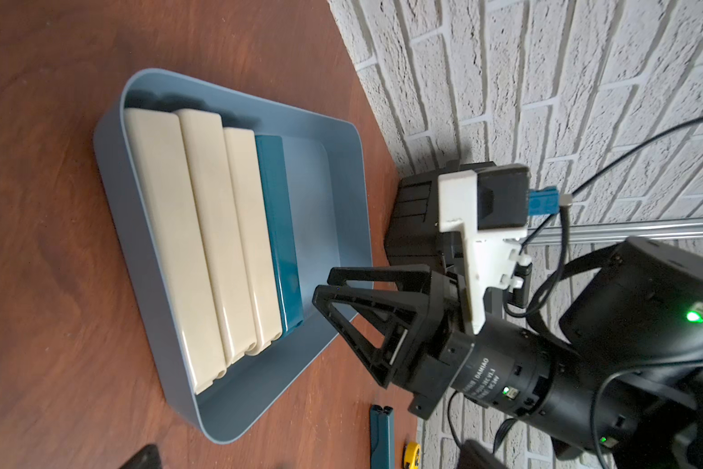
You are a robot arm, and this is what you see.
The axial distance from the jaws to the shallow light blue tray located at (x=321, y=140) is 12.1 inches.
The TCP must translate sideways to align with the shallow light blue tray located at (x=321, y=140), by 0.3 inches to the right.
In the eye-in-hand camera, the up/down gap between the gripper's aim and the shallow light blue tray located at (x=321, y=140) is 2.5 inches up.
